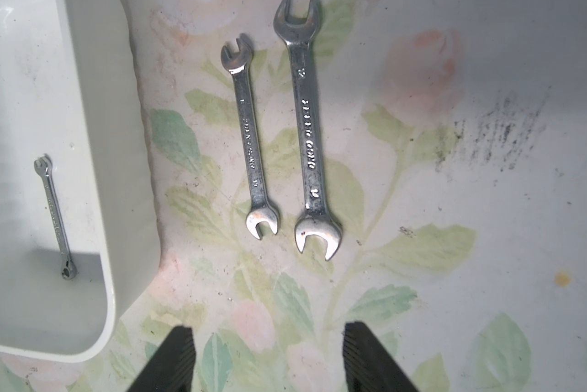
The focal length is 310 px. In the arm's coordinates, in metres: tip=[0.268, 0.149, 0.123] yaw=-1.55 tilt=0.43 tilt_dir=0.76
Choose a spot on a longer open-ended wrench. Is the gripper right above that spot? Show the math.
Longer open-ended wrench: at (308, 128)
Spot straight below the gripper: (309, 216)
Offset right in the picture ≈ -0.003 m
Offset up in the picture ≈ 0.052 m
Picture right, in the arm's axes = (cos(yaw), sin(yaw)) = (cos(-1.55), sin(-1.55)) = (0.021, -1.000)
Picture up, in the arm's axes = (-sin(yaw), cos(yaw)) = (1.000, 0.021)
Move = offset right × picture right + offset up × picture up = -0.003 × (0.021, -1.000) + 0.052 × (1.000, 0.021) = (0.052, 0.004) m
Target = tip + move = (0.268, 0.149) + (0.052, 0.004) = (0.320, 0.153) m
Length of the move = √(0.052² + 0.004²) = 0.052 m
Lined up (within 0.02 m)? 0.052 ≥ 0.02, so no
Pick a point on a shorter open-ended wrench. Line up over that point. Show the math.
Shorter open-ended wrench: at (249, 142)
Spot straight below the gripper: (309, 216)
Offset right in the picture ≈ -0.041 m
Offset up in the picture ≈ 0.044 m
Picture right, in the arm's axes = (cos(yaw), sin(yaw)) = (cos(-1.55), sin(-1.55)) = (0.021, -1.000)
Picture up, in the arm's axes = (-sin(yaw), cos(yaw)) = (1.000, 0.021)
Move = offset right × picture right + offset up × picture up = -0.041 × (0.021, -1.000) + 0.044 × (1.000, 0.021) = (0.043, 0.042) m
Target = tip + move = (0.268, 0.149) + (0.043, 0.042) = (0.311, 0.191) m
Length of the move = √(0.043² + 0.042²) = 0.060 m
Lined up already (within 0.02 m)? 0.060 ≥ 0.02, so no
